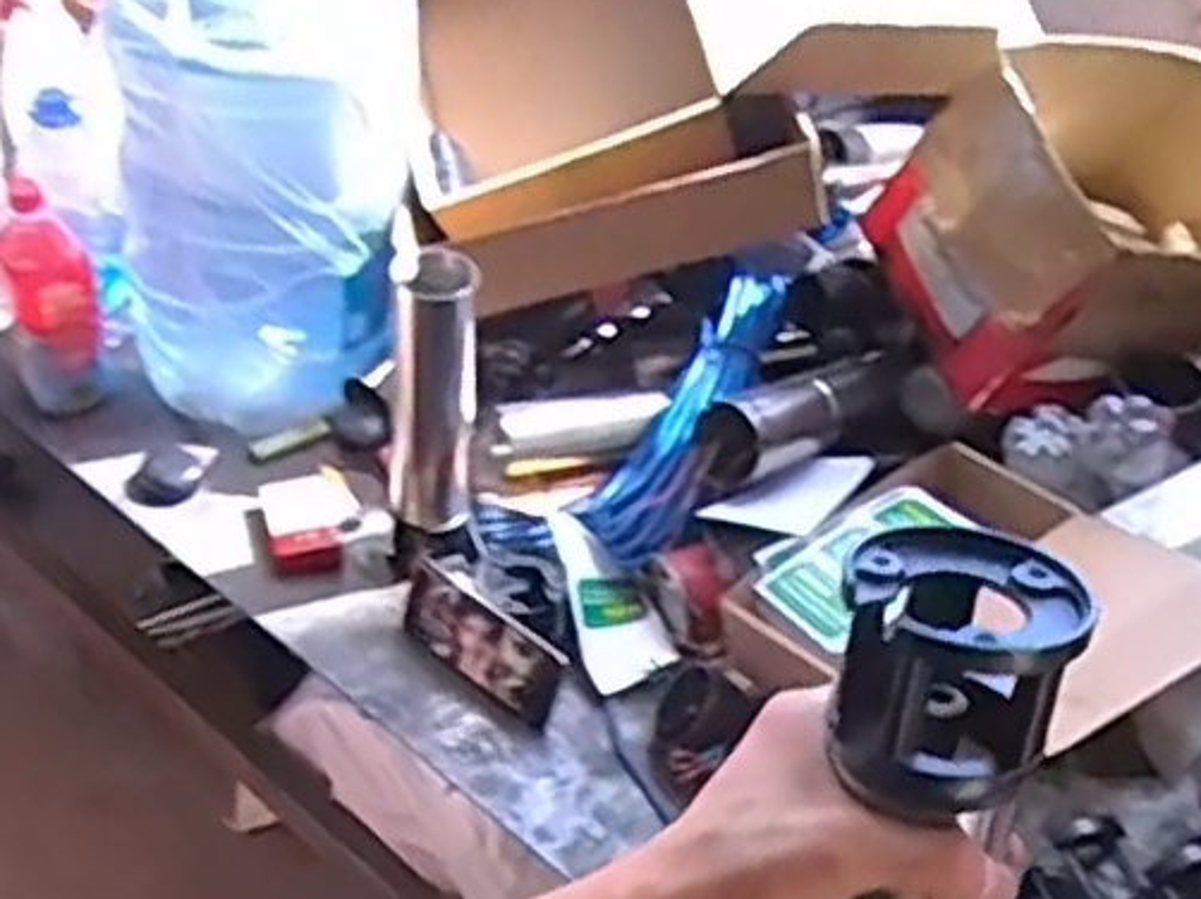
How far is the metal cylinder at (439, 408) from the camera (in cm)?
115.5
